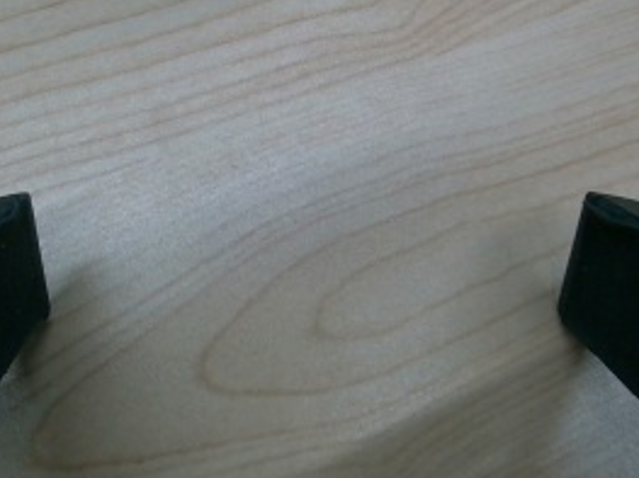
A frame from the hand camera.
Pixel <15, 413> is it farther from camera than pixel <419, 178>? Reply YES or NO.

NO.

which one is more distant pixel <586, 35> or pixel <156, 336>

pixel <586, 35>

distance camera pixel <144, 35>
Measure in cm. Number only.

11.6

